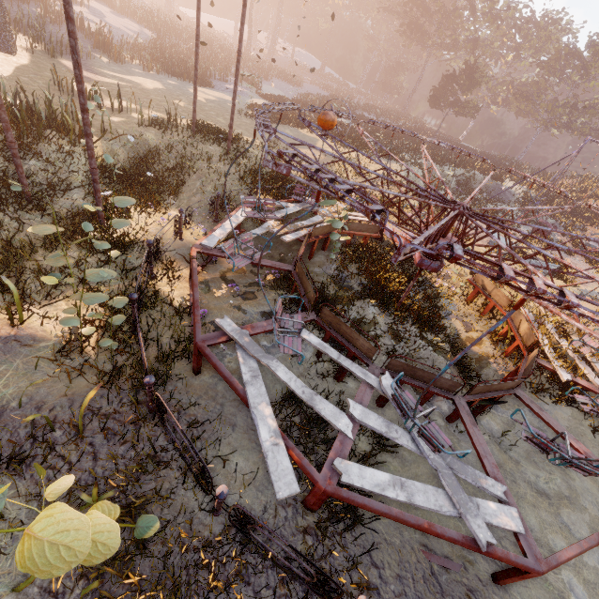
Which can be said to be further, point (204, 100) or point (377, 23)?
point (377, 23)

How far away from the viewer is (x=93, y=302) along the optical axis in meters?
5.21

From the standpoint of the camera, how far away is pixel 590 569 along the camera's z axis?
516 centimetres

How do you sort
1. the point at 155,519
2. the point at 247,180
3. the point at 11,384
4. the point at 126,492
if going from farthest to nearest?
the point at 247,180
the point at 11,384
the point at 126,492
the point at 155,519

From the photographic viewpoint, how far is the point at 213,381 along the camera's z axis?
5915 mm

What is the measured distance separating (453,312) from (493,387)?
3897 millimetres

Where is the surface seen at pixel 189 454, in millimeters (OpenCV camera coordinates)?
(-1743, 2459, 4754)

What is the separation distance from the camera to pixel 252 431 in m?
5.42

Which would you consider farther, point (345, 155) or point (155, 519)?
point (345, 155)

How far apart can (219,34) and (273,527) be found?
82.8 m

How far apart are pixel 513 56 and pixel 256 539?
7683cm

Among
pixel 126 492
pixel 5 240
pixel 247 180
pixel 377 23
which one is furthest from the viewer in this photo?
pixel 377 23

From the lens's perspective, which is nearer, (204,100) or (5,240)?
(5,240)

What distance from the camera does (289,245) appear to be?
35.7 feet

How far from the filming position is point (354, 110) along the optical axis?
138ft

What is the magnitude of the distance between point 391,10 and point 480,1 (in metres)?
13.8

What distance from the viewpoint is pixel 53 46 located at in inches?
660

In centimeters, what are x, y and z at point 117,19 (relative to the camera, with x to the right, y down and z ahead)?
(-1811, -2795, 2998)

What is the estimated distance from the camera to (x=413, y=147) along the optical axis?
27372 mm

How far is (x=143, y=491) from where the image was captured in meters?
4.35

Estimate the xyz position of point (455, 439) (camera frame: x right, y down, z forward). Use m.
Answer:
(3.56, 3.20, 6.84)

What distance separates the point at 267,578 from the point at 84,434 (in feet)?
11.2

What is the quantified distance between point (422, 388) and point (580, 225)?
32.0 m
